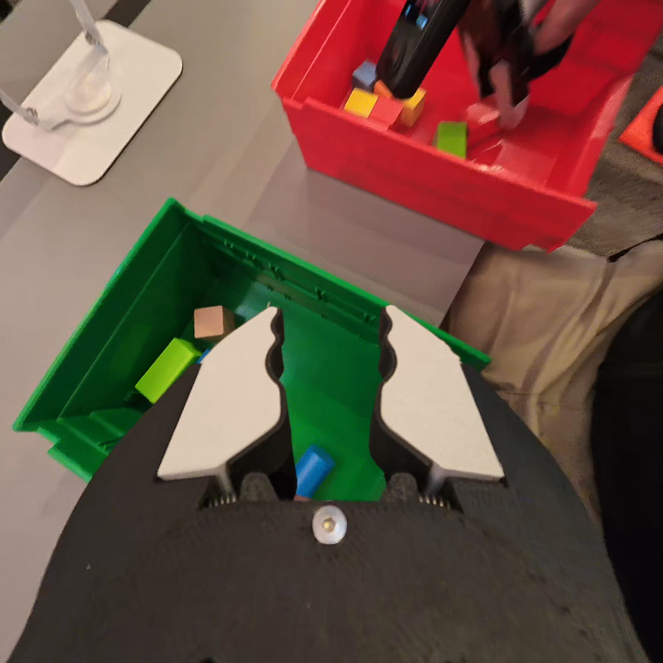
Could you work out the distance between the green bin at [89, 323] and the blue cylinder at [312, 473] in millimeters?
221
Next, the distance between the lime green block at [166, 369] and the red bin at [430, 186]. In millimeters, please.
313
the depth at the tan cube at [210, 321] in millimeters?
282
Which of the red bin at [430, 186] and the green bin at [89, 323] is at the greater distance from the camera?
red bin
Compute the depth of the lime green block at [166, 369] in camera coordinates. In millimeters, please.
276
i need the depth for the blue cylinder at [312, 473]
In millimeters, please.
252
